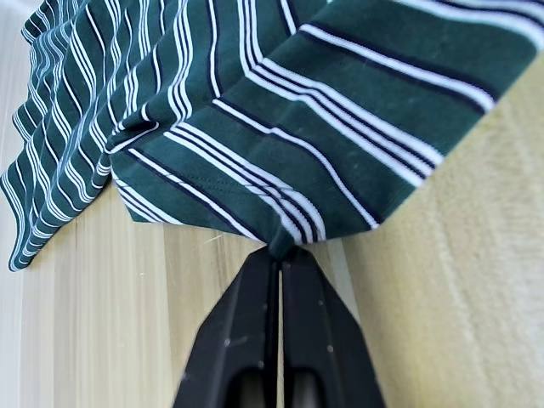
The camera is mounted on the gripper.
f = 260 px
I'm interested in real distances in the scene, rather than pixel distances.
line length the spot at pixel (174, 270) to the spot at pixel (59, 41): 29.0 cm
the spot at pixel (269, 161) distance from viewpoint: 9.7 cm
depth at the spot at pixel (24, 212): 26.3 cm
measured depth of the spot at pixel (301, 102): 9.2 cm
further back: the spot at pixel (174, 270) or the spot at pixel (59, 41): The spot at pixel (59, 41)
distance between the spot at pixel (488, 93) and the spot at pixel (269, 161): 6.7 cm
